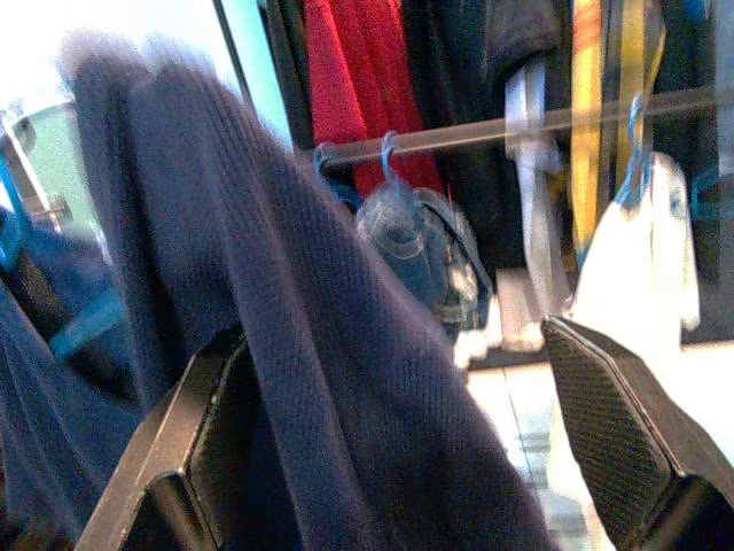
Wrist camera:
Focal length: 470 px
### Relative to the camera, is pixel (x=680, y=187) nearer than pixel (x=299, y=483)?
Nope.

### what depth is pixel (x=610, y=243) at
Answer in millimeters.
Approximately 602 mm.

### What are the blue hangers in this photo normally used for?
They are normally used for hanging up clothes.

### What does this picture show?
A blurry wrist-camera view shows dark fabric between a gripper's jaws, with various clothes hanging on hangers and a rail behind it.

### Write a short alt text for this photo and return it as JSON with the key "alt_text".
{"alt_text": "A gripper holding dark ribbed fabric in front of clothes hanging on a rail"}

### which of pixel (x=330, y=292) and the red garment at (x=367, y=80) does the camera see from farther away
The red garment at (x=367, y=80).

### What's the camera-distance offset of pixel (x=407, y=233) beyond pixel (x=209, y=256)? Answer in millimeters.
Approximately 544 mm.

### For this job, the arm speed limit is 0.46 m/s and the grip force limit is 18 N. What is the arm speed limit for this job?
The arm speed limit is 0.46 m/s.

